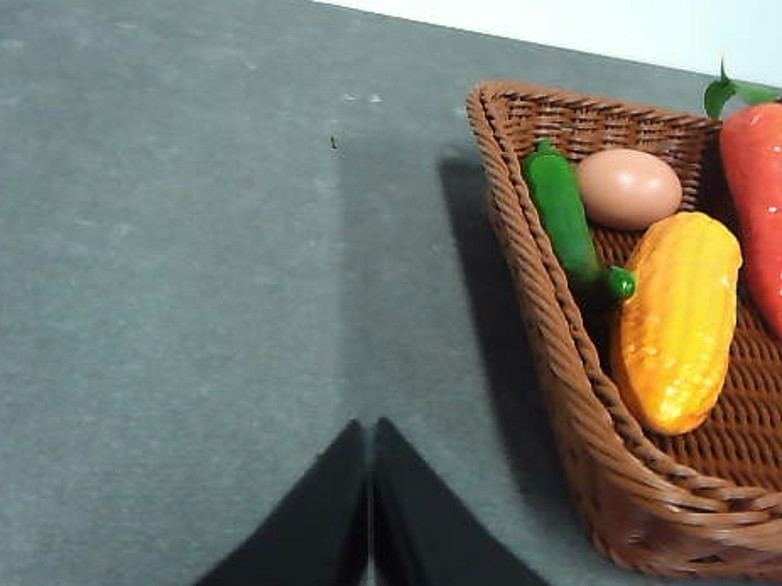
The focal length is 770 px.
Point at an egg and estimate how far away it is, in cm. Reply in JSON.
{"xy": [630, 188], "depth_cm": 41.2}
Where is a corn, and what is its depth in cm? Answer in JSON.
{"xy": [674, 326], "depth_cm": 28.5}
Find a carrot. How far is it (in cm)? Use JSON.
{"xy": [760, 137], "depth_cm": 41.6}
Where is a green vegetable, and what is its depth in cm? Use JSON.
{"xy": [551, 200], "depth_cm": 38.6}
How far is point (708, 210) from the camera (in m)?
0.456
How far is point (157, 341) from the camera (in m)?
0.310
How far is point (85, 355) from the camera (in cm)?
29.6
